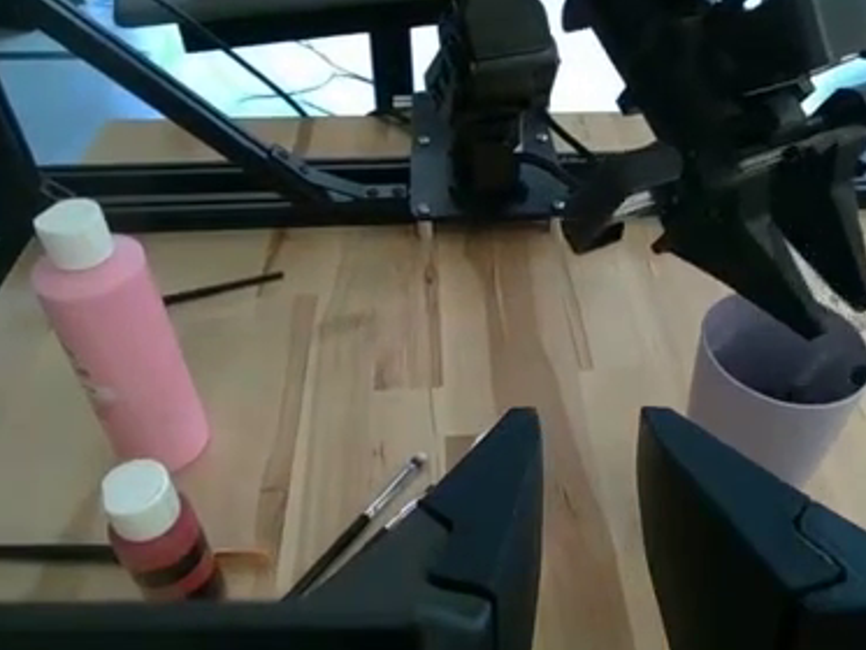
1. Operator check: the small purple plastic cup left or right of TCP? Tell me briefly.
Right, as far as I can tell.
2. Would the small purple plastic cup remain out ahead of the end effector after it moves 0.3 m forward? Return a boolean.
false
